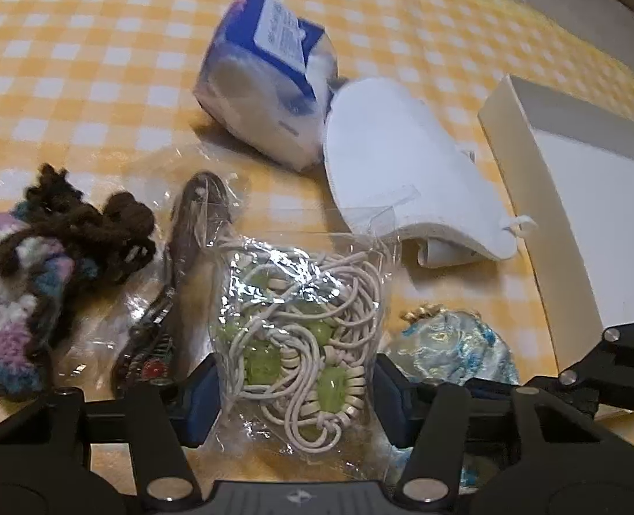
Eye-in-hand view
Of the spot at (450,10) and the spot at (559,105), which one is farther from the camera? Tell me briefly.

That's the spot at (450,10).

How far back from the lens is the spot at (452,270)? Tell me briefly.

It's about 10.4 inches away.

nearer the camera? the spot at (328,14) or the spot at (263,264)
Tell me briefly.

It looks like the spot at (263,264) is nearer.

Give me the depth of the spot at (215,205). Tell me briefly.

8.1 inches.

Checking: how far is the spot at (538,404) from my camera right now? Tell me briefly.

About 3.3 inches.

